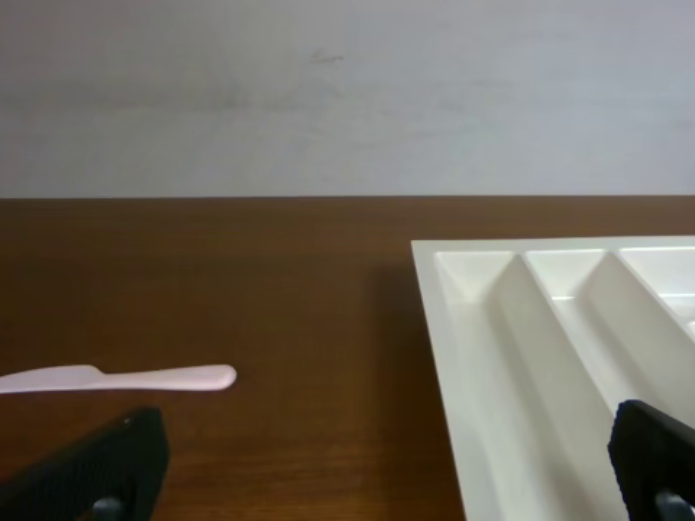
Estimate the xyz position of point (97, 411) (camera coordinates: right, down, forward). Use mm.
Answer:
(-164, 100, 326)

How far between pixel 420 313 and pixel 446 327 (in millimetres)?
95

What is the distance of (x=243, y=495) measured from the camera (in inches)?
10.58

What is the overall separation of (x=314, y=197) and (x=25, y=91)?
0.343 m

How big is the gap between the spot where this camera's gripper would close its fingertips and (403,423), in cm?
22.4

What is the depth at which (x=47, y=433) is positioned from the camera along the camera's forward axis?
1.027ft

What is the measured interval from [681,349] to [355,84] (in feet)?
1.391

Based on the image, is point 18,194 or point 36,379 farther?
point 18,194

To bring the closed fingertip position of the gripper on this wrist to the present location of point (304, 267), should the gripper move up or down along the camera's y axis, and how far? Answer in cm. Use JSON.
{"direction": "up", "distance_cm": 2.8}

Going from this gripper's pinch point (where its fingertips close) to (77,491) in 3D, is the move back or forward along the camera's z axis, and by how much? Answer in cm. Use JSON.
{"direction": "back", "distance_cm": 2.1}

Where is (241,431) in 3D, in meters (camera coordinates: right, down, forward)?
(-0.067, 0.109, 0.306)

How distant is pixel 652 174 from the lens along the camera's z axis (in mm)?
582

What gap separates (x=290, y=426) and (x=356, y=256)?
8.40 inches

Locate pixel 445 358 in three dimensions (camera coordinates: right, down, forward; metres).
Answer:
(0.060, 0.060, 0.283)

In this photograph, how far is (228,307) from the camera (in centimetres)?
41.9

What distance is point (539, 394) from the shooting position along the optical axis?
0.318 meters

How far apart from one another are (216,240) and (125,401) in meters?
0.223

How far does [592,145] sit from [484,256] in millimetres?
298

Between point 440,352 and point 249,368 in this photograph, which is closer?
point 440,352

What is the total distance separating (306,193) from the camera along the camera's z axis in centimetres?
61.4

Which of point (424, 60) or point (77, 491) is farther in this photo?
point (424, 60)

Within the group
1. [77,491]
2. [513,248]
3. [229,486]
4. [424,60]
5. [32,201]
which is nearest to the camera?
[77,491]

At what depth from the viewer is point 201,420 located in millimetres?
315

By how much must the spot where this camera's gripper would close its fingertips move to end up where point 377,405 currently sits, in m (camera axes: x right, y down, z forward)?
(0.012, 0.065, 0.224)

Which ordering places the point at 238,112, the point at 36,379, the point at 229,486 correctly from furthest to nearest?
the point at 238,112
the point at 36,379
the point at 229,486

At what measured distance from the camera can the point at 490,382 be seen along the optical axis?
0.332 metres

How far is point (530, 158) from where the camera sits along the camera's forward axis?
0.580m
